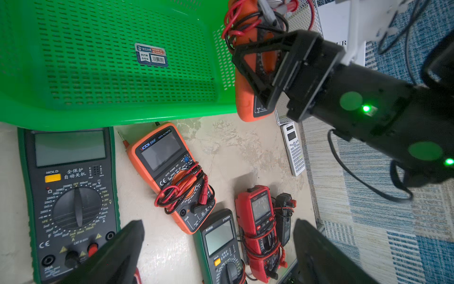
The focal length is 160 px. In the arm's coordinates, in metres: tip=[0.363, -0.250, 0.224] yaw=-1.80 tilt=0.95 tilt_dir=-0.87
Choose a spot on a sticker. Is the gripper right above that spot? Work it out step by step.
Sticker: pixel (151, 55)
Spot straight below the gripper: (137, 198)
Offset right in the picture: about -0.004 m
Offset up in the picture: about 0.229 m
Picture right, in the arm's axes = (cos(yaw), sin(yaw)) = (cos(-1.80), sin(-1.80)) = (-0.227, -0.974)
Picture up, in the arm's axes = (-sin(yaw), cos(yaw)) = (0.974, -0.227)
Move = offset right * picture right + offset up * picture up = -0.004 * (-0.227, -0.974) + 0.229 * (0.974, -0.227) = (0.224, -0.048) m
Target = tip + move = (0.363, -0.250) + (0.224, -0.048) = (0.587, -0.298) m
Length of the move = sqrt(0.224^2 + (-0.048)^2) = 0.229 m
Lined up (within 0.02 m)? 0.229 >= 0.02, so no
